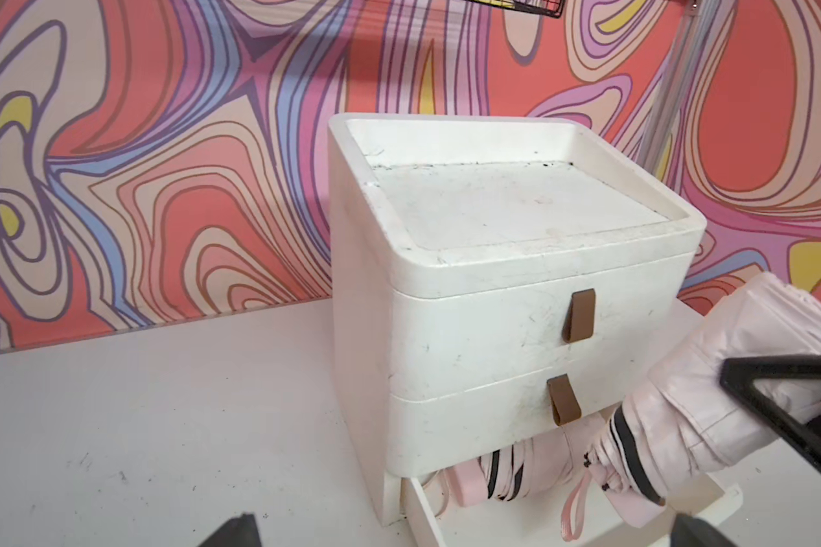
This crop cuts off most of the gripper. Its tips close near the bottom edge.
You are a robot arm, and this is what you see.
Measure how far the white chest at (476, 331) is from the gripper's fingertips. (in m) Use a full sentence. Right now, the white chest at (476, 331) is 0.179 meters from the gripper tips.
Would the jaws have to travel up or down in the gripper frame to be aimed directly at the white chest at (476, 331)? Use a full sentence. For pointing at the white chest at (476, 331), the required vertical shift in the end effector's frame is down.
